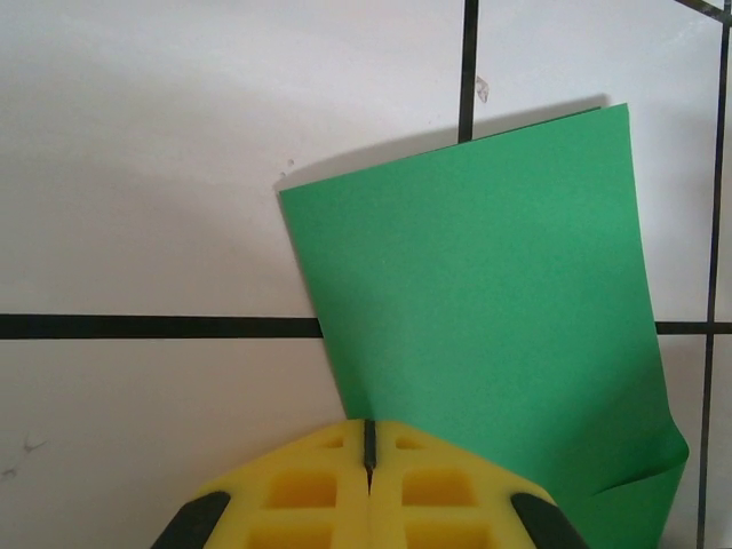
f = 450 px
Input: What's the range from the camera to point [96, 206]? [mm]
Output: 74 mm
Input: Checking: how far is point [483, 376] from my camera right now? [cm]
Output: 10.8 cm
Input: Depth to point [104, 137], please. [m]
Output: 0.075 m
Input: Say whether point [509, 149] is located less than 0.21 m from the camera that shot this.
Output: yes
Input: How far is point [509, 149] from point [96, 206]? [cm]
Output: 8.8 cm
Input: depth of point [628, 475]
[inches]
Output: 5.1 in
